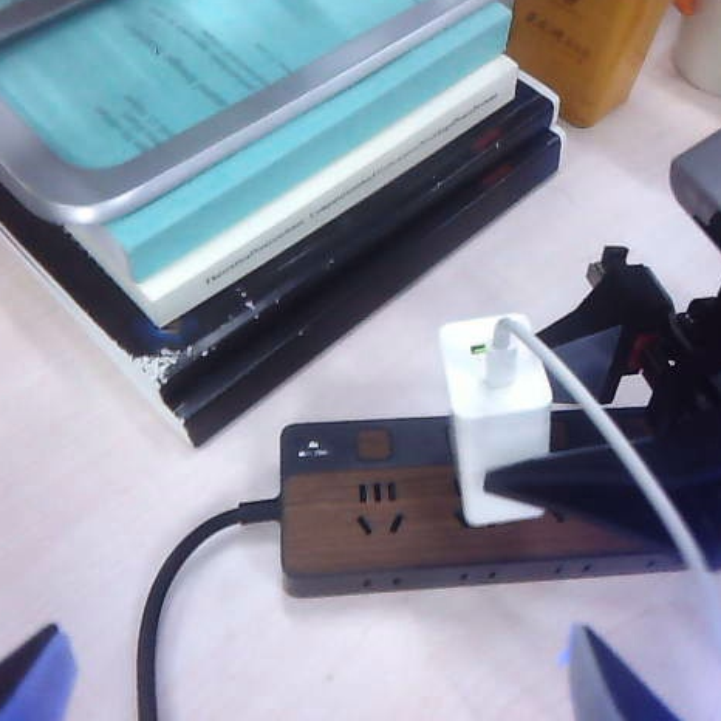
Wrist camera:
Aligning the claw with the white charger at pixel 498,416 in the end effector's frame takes 0.045 metres right and 0.049 metres down.
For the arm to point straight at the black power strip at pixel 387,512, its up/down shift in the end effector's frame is 0.129 metres down.
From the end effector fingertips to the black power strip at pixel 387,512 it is 0.212 metres.
